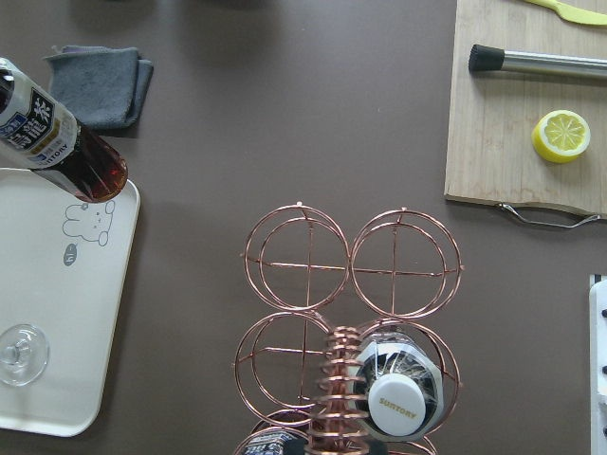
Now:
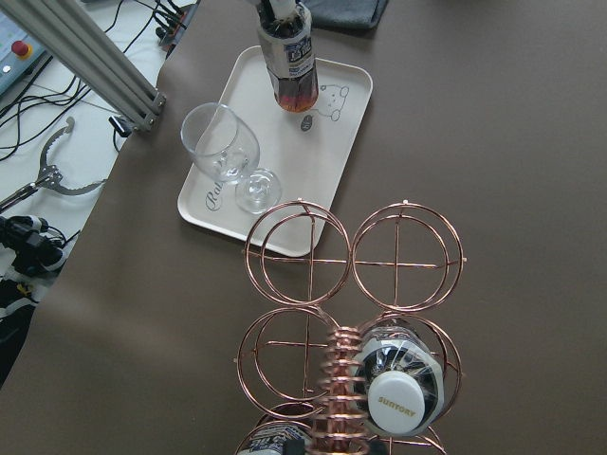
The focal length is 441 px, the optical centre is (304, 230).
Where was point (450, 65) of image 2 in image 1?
[226, 154]
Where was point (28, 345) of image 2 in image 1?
out of view
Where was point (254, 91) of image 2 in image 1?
[3, 225]
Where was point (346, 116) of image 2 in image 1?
[116, 236]
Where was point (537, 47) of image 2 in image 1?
[314, 118]
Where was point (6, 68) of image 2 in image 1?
out of view
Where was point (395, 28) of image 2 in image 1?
[158, 121]
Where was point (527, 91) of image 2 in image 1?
[312, 170]
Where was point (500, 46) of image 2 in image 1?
[275, 124]
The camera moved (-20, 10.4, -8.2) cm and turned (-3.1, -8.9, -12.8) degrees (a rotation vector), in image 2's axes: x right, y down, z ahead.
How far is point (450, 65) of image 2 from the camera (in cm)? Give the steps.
In image 1: (226, 154)
Lens distortion: small
Without the rotation = (226, 154) rotated by (3.1, 8.9, 12.8) degrees = (316, 123)
Shift in x = 316 - 450 = -134 px
Pixels from centre = 316 - 304 = 12 px
Depth = (focal length * move right - pixels from centre * move ahead) / shift = (441 * (-20) - 12 * (-8.2)) / (-134) = (-8820 - (-98.4)) / (-134) = -8721.6 / (-134) = 65.1 cm
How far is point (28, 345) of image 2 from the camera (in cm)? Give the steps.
In image 1: out of view, so can't triangulate
Estimated depth: about 64.3 cm
